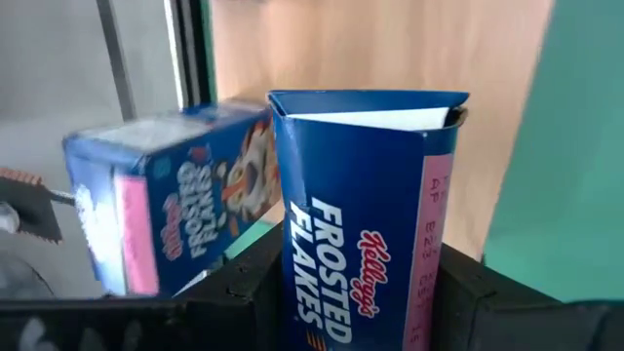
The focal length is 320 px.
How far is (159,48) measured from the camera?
4.124 feet

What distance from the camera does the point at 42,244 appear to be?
2.131 meters

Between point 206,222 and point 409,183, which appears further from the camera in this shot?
point 206,222

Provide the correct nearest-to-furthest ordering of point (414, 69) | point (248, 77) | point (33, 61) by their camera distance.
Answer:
point (414, 69)
point (248, 77)
point (33, 61)

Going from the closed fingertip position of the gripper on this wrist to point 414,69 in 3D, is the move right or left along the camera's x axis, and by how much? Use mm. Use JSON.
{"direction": "right", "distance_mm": 47}

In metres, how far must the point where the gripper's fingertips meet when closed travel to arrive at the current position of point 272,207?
0.140

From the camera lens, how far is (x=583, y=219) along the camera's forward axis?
0.702ft

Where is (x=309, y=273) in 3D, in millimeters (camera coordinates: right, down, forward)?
(-1, 20, 67)

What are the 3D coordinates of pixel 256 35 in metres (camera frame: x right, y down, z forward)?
(-0.037, -0.092, 0.203)

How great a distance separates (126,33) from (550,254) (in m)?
1.570

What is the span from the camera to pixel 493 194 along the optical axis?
19.0 centimetres

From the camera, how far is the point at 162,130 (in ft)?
0.459

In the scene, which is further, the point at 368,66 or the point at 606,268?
the point at 606,268

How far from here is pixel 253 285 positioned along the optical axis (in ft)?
0.205

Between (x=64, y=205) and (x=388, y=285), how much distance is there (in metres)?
2.367

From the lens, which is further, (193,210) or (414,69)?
(414,69)

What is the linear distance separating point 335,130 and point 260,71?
172 millimetres

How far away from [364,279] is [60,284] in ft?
9.661

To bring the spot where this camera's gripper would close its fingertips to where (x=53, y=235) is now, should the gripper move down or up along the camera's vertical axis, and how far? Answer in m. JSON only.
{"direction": "down", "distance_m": 0.354}

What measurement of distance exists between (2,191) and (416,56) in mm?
2836

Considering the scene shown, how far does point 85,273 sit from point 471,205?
2556mm

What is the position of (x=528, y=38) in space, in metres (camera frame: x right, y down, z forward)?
(0.107, -0.070, 0.157)

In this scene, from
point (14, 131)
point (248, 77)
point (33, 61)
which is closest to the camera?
point (248, 77)

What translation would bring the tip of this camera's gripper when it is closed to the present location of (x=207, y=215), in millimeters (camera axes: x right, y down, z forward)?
(-62, -1, 44)

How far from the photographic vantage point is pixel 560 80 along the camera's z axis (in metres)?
0.192

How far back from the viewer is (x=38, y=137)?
1758 millimetres

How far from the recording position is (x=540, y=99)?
0.651ft
